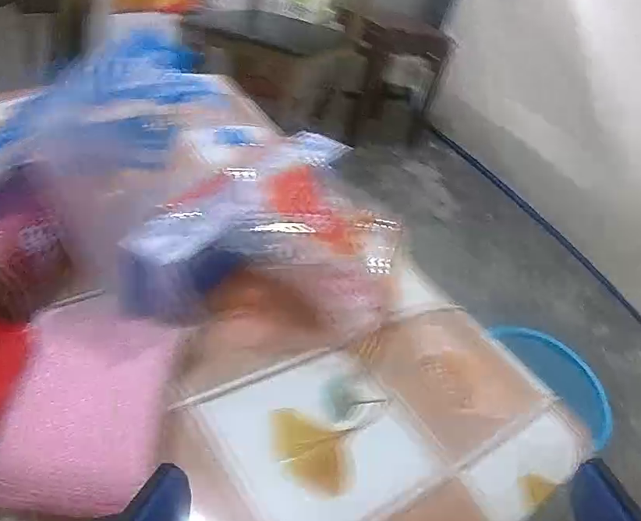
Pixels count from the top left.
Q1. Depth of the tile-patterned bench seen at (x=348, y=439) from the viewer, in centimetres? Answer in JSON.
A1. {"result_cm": 23.2}

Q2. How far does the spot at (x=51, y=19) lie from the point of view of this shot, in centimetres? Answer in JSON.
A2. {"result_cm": 120.0}

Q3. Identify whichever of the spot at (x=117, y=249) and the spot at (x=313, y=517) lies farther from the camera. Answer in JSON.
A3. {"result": "spot at (x=117, y=249)"}

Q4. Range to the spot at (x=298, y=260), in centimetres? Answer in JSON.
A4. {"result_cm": 27.5}

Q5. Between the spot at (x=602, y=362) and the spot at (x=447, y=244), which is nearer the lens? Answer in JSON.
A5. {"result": "spot at (x=602, y=362)"}

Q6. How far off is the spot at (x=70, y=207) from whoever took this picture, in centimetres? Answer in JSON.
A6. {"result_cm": 22.0}

